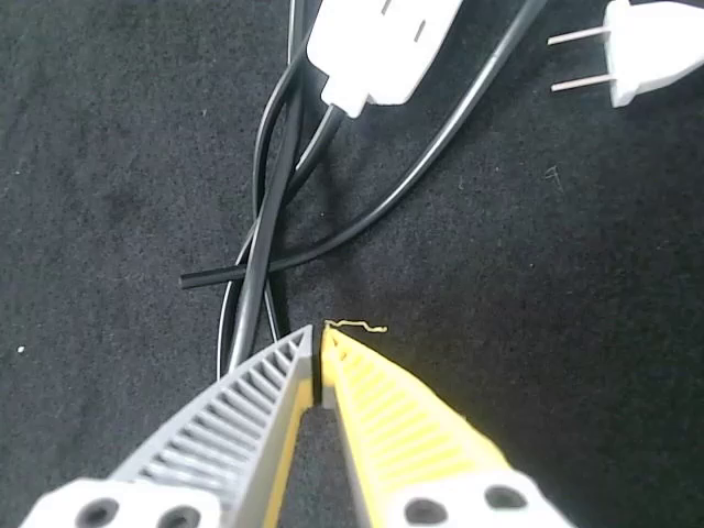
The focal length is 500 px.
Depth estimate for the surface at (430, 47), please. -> 12.9 centimeters
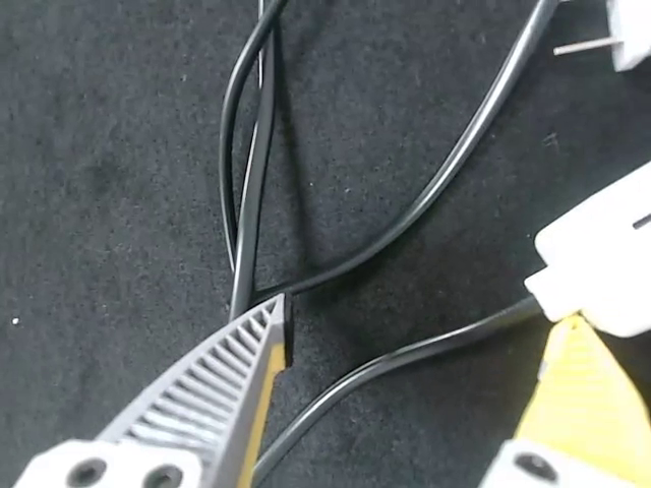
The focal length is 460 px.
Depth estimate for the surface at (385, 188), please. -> 13.0 centimeters
